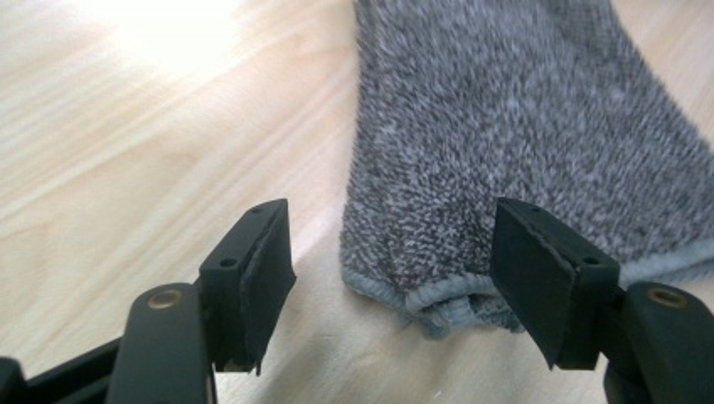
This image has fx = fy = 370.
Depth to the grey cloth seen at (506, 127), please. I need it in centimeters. 12.4
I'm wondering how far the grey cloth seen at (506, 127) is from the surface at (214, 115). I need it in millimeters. 110
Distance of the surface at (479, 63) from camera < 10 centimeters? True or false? false
